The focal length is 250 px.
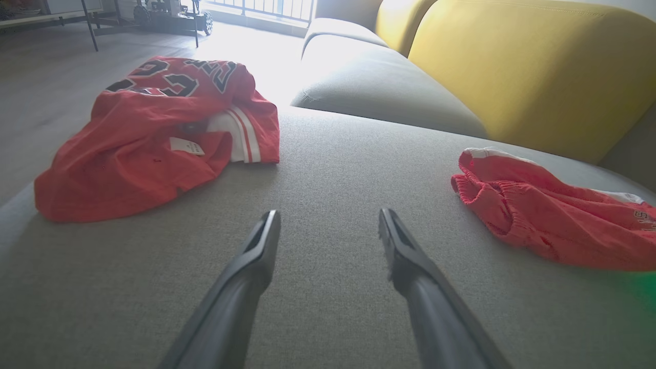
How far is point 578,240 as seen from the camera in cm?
22.0

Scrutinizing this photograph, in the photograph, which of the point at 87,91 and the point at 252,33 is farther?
the point at 252,33

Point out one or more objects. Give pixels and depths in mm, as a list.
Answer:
- yellow backrest [538, 62]: 607 mm
- shorts [553, 225]: 227 mm

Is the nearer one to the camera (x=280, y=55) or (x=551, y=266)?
(x=551, y=266)

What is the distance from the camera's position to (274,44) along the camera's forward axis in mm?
2461

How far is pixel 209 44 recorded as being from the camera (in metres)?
2.068

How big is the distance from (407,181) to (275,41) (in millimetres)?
2747

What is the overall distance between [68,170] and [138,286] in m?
0.109

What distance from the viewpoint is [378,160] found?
0.326 metres

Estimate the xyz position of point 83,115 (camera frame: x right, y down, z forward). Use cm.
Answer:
(-97.2, -25.0, 96.2)

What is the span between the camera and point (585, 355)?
0.185m

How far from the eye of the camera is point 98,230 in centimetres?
18.9

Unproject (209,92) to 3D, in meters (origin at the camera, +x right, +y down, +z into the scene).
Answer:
(-0.137, -0.100, 0.292)

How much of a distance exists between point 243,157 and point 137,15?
2705 mm

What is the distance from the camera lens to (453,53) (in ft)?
3.218

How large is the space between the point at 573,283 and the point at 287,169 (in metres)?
0.305

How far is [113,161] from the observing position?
0.195 metres

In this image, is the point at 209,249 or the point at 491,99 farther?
the point at 491,99
